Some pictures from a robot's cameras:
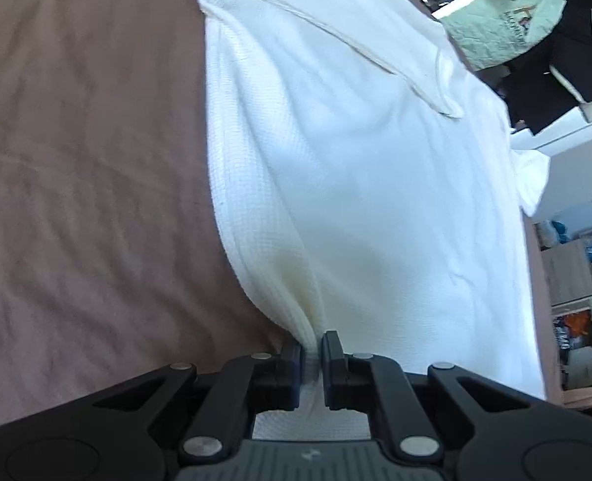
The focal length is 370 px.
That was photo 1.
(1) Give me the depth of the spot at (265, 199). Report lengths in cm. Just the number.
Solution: 16.8
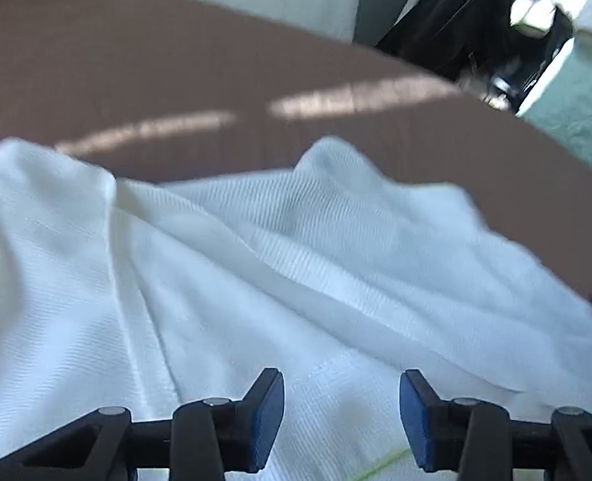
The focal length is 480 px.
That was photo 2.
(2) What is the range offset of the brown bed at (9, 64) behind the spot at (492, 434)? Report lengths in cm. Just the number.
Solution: 27.5
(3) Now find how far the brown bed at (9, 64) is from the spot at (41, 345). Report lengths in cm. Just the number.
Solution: 29.7
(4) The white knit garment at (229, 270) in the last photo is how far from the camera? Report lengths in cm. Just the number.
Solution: 27.5
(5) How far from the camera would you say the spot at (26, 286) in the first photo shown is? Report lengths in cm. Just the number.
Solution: 11.6
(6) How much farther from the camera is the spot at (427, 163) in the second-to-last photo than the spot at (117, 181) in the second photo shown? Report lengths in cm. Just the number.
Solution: 9.0
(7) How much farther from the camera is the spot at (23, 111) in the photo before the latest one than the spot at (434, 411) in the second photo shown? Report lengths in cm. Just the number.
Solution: 2.6
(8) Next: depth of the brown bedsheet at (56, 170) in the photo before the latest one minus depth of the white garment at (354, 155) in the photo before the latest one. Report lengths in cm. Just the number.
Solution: -13.8
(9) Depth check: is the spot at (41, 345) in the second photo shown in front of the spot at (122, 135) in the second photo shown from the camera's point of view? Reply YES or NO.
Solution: YES
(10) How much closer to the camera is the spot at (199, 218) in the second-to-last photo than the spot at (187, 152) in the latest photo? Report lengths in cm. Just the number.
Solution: 17.7
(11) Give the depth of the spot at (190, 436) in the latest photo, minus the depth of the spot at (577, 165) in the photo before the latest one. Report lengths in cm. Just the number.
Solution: -243.4
